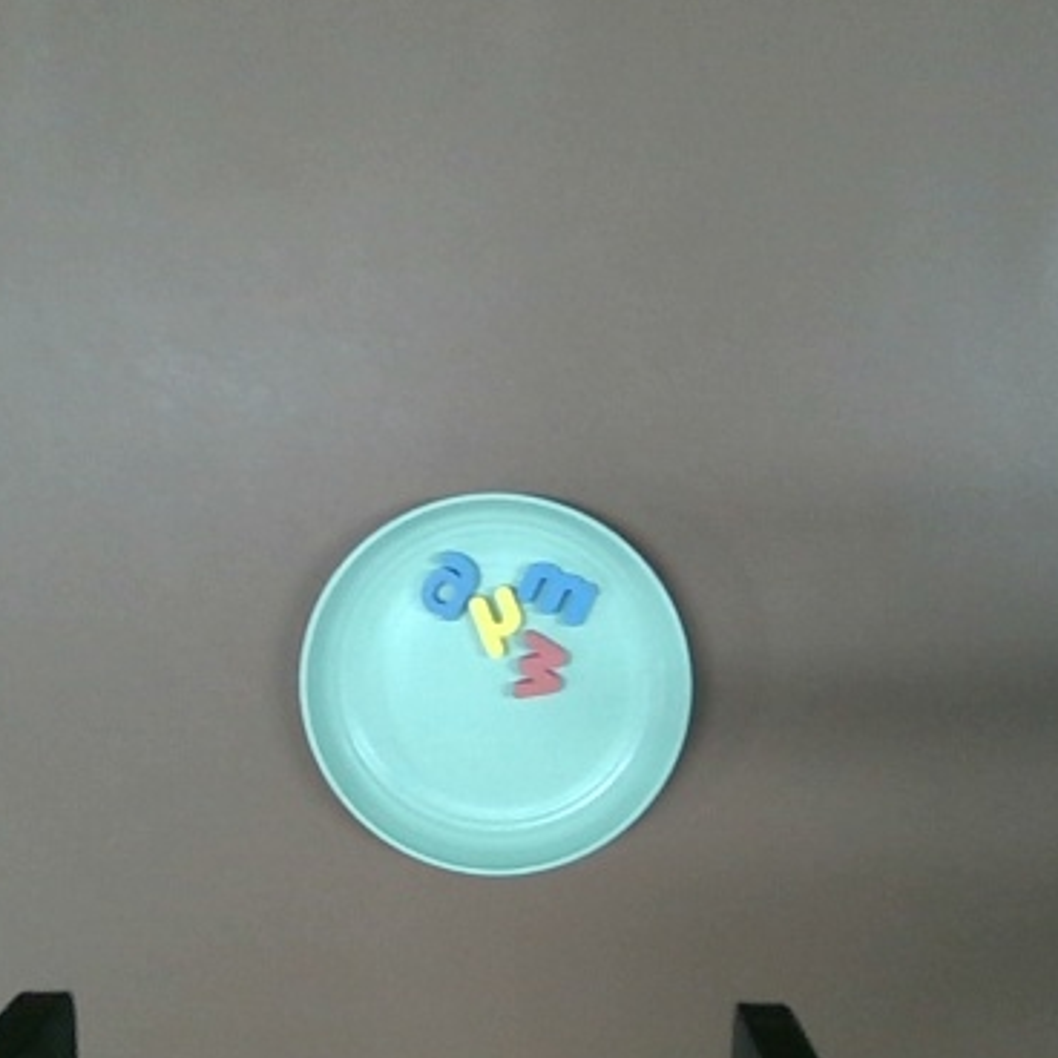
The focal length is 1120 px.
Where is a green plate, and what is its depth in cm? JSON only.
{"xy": [478, 774], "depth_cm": 59.6}
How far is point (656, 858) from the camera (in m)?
0.605
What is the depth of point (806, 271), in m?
0.549
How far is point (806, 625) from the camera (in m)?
0.579
